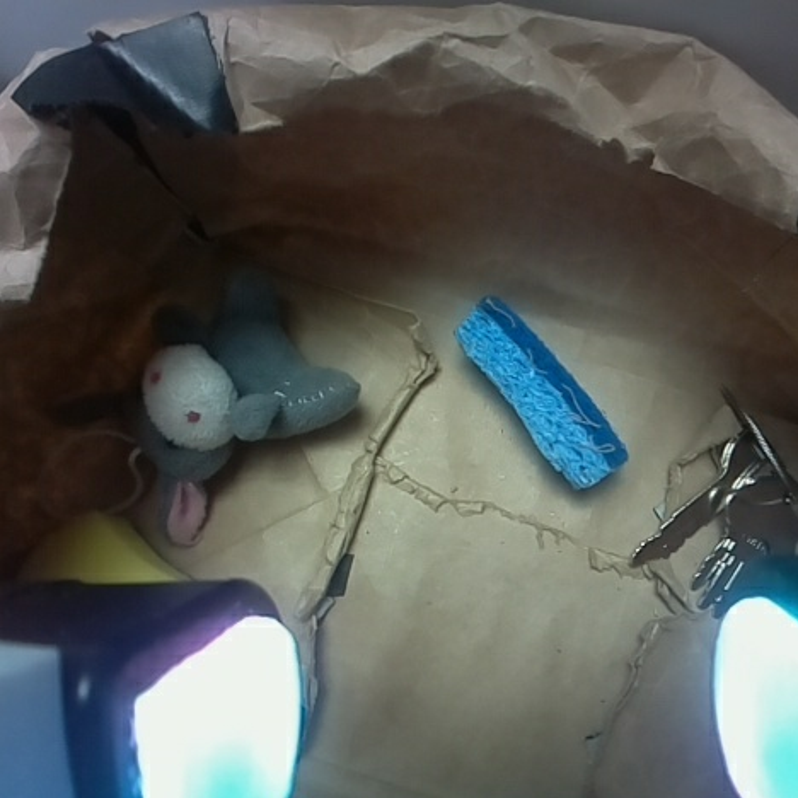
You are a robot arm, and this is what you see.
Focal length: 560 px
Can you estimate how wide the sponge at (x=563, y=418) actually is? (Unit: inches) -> about 0.8 inches
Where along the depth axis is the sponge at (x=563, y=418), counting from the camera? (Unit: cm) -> about 17.3 centimetres
